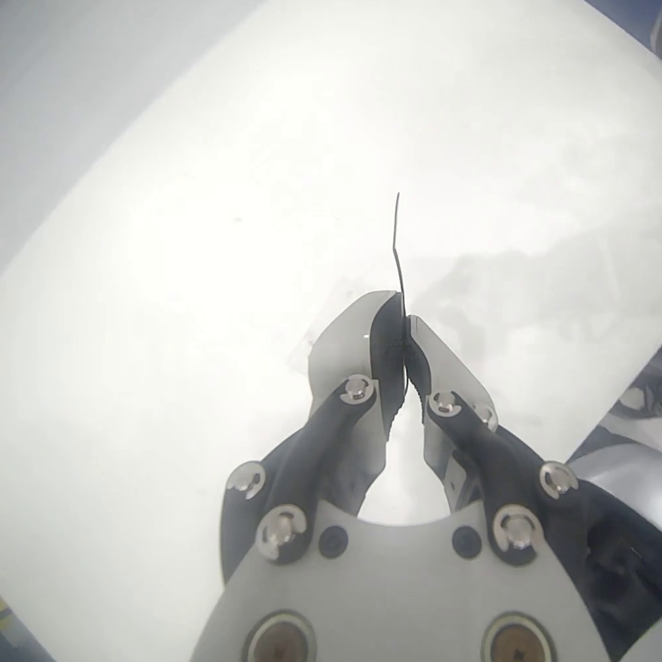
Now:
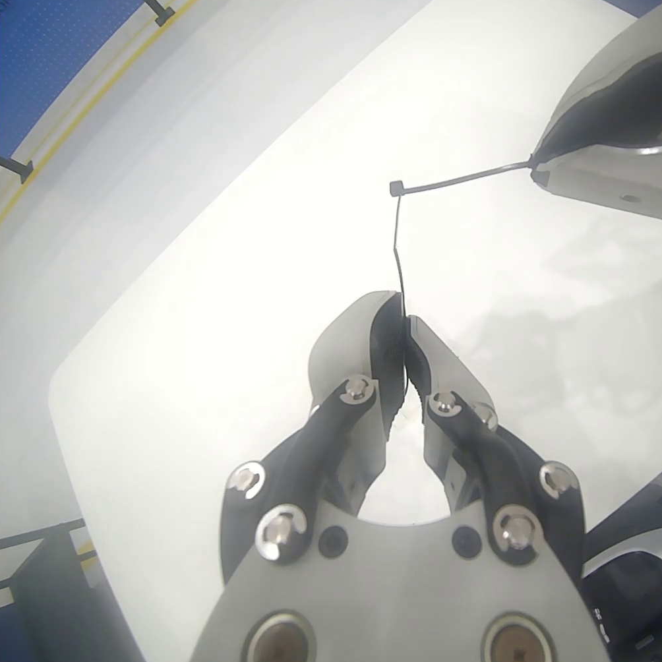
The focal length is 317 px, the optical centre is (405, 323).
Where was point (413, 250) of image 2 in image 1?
[368, 203]
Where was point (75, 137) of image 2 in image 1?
out of view
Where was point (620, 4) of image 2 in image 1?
out of view
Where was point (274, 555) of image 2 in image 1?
on the gripper
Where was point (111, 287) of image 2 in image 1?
out of view
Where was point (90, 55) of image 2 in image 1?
out of view
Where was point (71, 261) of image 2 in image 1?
out of view
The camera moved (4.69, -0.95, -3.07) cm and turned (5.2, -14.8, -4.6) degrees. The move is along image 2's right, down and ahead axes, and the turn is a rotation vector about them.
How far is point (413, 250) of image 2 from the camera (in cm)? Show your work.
Same point in image 1: (368, 203)
Lens distortion: small
Corrected for the turn = (368, 203) rotated by (-5.2, 14.8, 4.6) degrees = (459, 235)
Disparity in x = 459 - 413 = 46 px
Pixels from centre = 459 - 405 = 54 px
Depth = (focal length * move right - pixels from centre * move ahead) / disparity = (317 * 4.69 - 54 * (-3.07)) / 46 = (1486.73 - (-165.78)) / 46 = 1652.51 / 46 = 35.9 cm
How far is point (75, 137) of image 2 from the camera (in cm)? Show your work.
Same point in image 1: out of view, so can't triangulate
Estimated depth ≈ 188.3 cm
